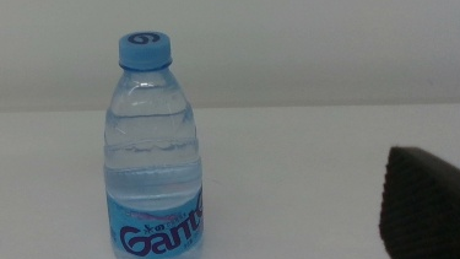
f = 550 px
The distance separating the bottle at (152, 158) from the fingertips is 0.218 m.
